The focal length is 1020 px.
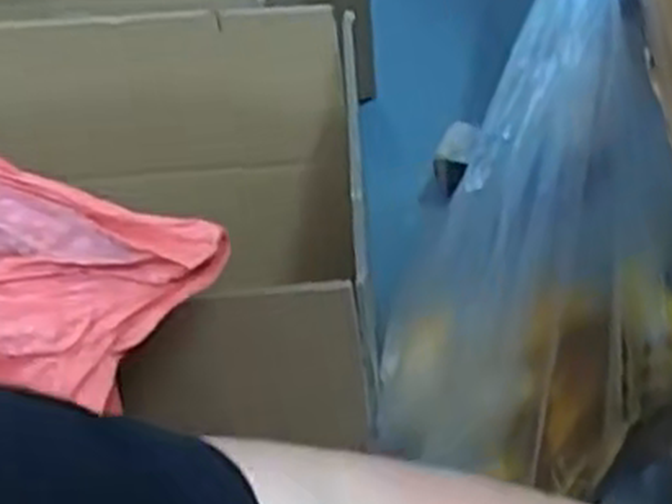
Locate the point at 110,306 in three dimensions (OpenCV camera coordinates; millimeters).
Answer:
(-114, 28, 535)

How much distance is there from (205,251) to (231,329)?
0.524ft

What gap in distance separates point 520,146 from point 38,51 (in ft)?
1.822

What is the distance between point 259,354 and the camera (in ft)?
2.235

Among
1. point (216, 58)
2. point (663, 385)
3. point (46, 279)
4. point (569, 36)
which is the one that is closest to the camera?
point (46, 279)

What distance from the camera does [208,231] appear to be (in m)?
0.520

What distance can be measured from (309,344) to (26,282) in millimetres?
202

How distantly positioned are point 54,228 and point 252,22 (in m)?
0.435

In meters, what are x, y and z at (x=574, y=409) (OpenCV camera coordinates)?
(0.197, 0.130, 0.826)

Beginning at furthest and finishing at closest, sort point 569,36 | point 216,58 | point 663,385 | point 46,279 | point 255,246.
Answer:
1. point 255,246
2. point 216,58
3. point 663,385
4. point 569,36
5. point 46,279

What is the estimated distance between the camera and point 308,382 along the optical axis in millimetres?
691

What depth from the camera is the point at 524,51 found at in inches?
25.47

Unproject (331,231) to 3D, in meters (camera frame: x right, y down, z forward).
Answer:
(-0.004, -0.022, 1.103)

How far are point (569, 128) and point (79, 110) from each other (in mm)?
564

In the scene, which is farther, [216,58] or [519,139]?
[216,58]

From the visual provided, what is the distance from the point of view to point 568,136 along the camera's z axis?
66.6 cm

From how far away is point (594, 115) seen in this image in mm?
660

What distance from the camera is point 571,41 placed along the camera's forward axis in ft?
2.046

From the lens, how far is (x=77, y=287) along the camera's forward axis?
54.3 centimetres

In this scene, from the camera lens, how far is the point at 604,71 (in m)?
0.638

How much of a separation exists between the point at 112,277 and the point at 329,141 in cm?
50.2

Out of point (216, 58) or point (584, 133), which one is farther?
point (216, 58)

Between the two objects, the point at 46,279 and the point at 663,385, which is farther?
the point at 663,385
